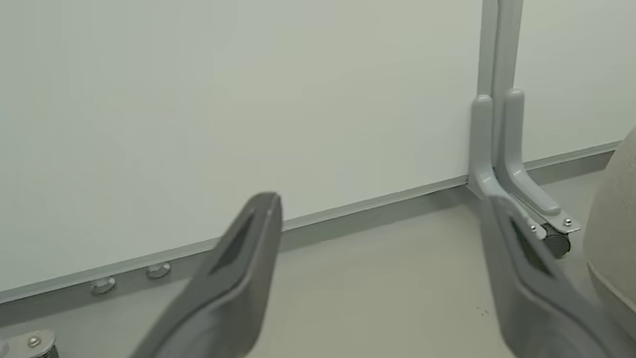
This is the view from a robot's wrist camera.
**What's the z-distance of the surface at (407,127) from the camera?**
0.829 m

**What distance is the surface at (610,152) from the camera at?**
1.006 m

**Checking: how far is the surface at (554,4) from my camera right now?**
0.796 m

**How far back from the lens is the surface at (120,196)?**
0.740 m

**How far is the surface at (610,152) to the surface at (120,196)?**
0.953 m

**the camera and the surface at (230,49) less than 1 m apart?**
yes

